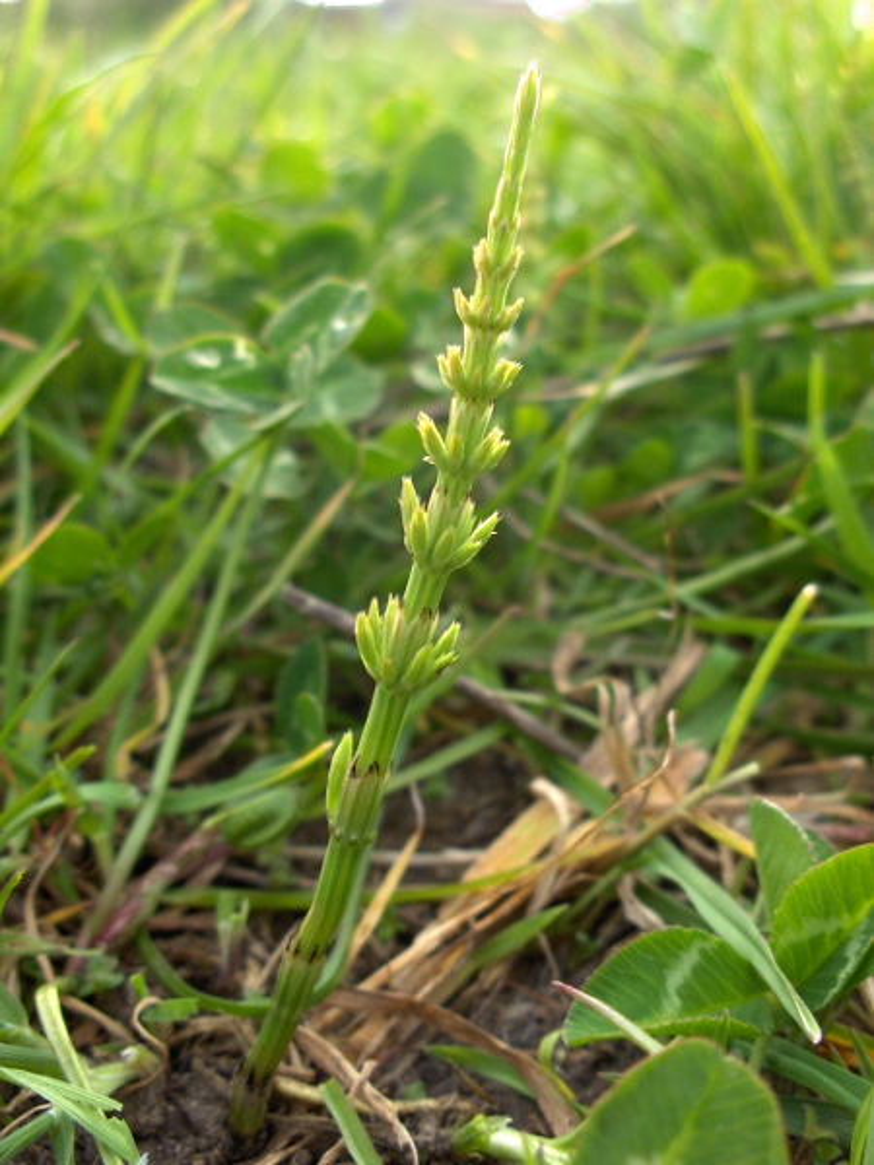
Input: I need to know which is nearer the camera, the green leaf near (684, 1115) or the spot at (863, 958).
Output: Closer: the green leaf near (684, 1115)
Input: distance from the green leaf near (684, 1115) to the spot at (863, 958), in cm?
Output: 3.8 centimeters or so.
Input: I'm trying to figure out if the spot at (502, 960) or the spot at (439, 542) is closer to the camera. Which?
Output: The spot at (439, 542) is closer to the camera.
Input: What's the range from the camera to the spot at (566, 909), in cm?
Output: 22.9 centimeters or so.
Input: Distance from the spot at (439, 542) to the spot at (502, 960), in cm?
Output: It comes to 8.2 centimeters.
